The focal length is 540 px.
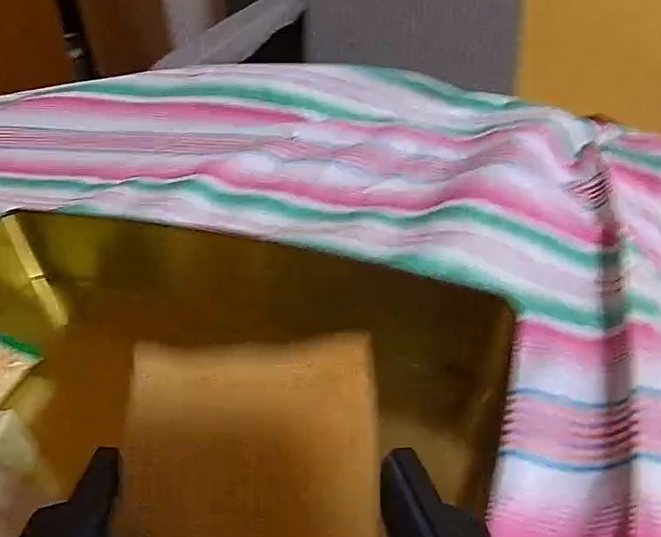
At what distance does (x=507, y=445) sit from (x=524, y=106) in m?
0.296

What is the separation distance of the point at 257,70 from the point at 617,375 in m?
0.363

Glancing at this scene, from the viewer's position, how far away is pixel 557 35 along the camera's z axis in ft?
2.455

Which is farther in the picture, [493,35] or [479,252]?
[493,35]

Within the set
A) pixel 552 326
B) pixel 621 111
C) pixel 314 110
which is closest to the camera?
pixel 552 326

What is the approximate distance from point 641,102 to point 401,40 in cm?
41.5

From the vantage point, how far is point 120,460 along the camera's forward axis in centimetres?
9.9

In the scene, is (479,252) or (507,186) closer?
(479,252)

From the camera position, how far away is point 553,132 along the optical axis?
35.9cm

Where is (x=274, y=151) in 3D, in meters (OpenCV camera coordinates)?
(-0.039, -0.084, 0.376)

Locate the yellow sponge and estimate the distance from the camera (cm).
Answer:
(248, 506), 9.5 cm

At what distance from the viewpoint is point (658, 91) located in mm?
722

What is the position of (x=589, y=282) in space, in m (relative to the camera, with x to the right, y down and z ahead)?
(0.137, 0.005, 0.259)

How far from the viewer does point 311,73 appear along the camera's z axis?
0.426 metres

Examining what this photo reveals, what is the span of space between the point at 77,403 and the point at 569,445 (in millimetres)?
219

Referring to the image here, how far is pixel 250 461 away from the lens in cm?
10.0

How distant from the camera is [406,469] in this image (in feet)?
0.334

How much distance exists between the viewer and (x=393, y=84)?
419 millimetres
